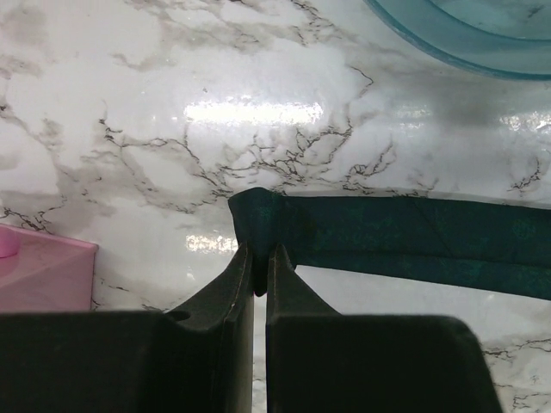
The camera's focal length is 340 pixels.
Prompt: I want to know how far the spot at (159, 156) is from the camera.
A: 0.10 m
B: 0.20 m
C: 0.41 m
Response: B

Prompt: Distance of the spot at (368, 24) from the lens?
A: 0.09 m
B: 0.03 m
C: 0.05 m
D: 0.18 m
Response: D

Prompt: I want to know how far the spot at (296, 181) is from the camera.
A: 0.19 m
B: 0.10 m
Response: A

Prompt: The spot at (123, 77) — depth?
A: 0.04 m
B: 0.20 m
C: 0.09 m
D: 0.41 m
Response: B

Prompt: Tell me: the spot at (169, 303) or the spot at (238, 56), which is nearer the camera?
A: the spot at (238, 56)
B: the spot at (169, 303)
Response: A

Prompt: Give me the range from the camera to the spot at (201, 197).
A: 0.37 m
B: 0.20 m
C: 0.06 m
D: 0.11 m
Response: B

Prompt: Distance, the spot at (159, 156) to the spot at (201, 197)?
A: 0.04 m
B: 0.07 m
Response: A

